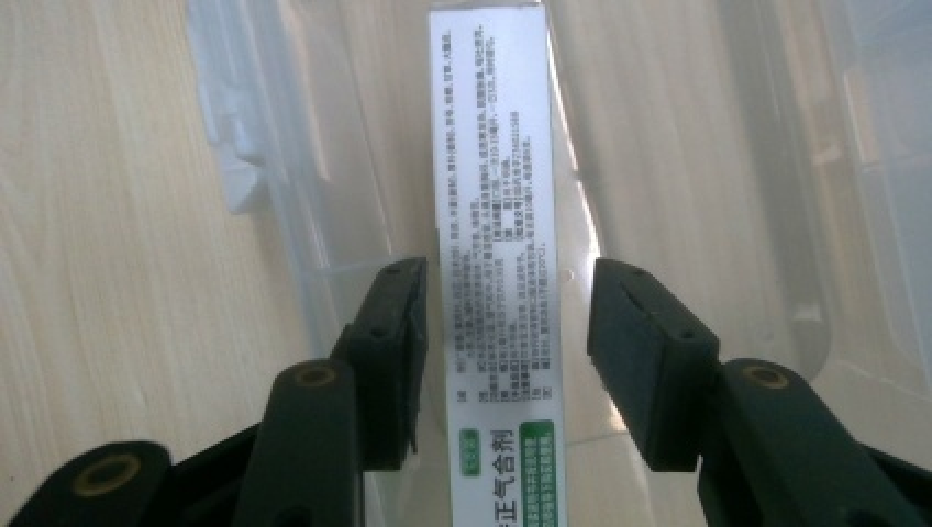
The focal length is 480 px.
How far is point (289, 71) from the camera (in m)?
0.206
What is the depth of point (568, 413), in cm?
20.8
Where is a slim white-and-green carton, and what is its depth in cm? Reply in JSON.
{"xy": [495, 220], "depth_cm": 10.9}
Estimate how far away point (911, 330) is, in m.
0.206
